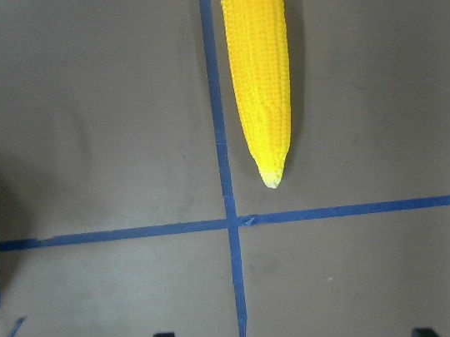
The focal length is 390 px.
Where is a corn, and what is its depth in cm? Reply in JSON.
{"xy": [256, 28], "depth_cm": 29.6}
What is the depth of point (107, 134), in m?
0.355
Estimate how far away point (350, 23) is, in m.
0.338
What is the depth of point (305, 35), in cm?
34.0
